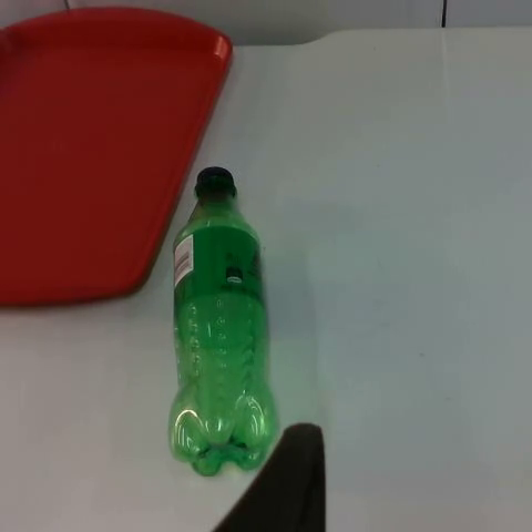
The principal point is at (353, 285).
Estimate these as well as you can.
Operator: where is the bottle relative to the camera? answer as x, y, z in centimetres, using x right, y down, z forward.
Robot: (-7.3, 7.2, 38.2)
